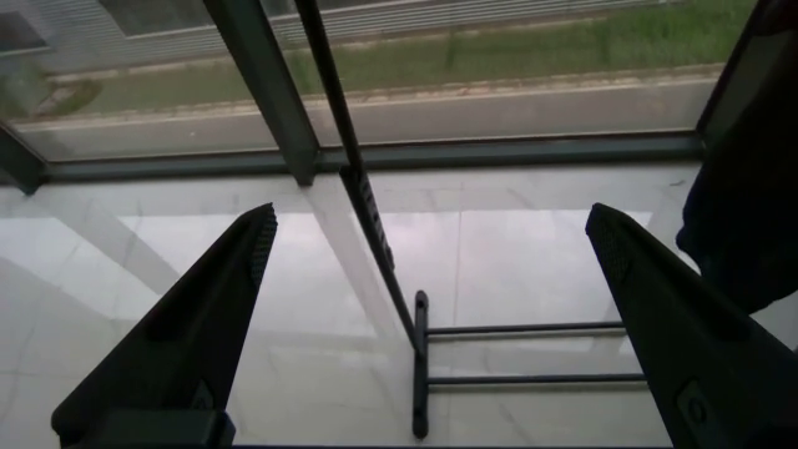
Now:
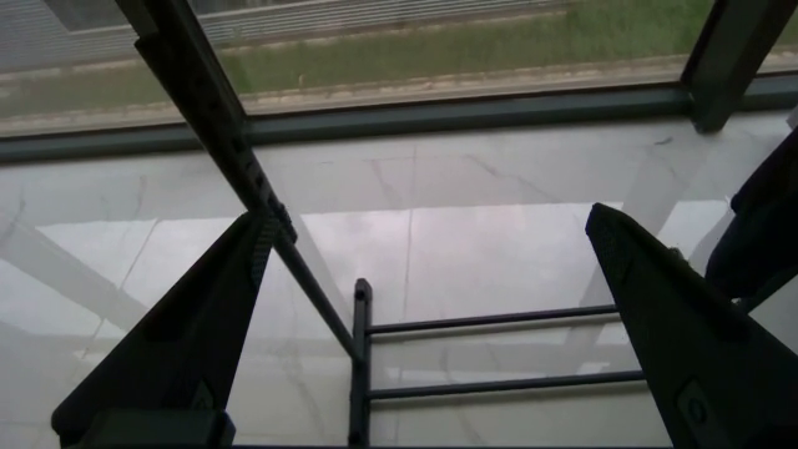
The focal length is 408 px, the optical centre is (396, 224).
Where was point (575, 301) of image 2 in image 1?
[598, 316]
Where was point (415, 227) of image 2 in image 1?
[463, 250]
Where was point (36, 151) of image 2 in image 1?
[148, 170]
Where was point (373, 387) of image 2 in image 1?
[430, 375]
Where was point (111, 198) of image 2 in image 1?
[211, 213]
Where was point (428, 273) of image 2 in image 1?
[474, 288]
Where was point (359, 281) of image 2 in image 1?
[419, 292]
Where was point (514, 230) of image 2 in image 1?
[545, 255]
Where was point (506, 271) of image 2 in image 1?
[537, 289]
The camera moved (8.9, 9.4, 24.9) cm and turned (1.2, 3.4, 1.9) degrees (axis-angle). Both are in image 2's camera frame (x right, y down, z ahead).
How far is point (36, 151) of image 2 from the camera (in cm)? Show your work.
Same point in image 1: (148, 170)
Lens distortion: small
Without the rotation = (148, 170) rotated by (-1.2, -3.4, -1.9) degrees = (113, 186)
Shift in x = 113 - 36 = 77 px
Pixels from centre = 113 - 396 = -283 px
Depth = (focal length · move right - pixels from centre · move ahead) / shift = (408 · 8.9 - (-283) · 24.9) / 77 = (3631.2 - (-7046.7)) / 77 = 10677.9 / 77 = 138.7 cm
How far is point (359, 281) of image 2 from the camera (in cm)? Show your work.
Same point in image 1: (419, 292)
Lens distortion: small
Without the rotation = (419, 292) rotated by (-1.2, -3.4, -1.9) degrees = (397, 300)
Shift in x = 397 - 359 = 38 px
Pixels from centre = 397 - 396 = 1 px
Depth = (focal length · move right - pixels from centre · move ahead) / shift = (408 · 8.9 - 1 · 24.9) / 38 = (3631.2 - 24.9) / 38 = 3606.3 / 38 = 94.9 cm
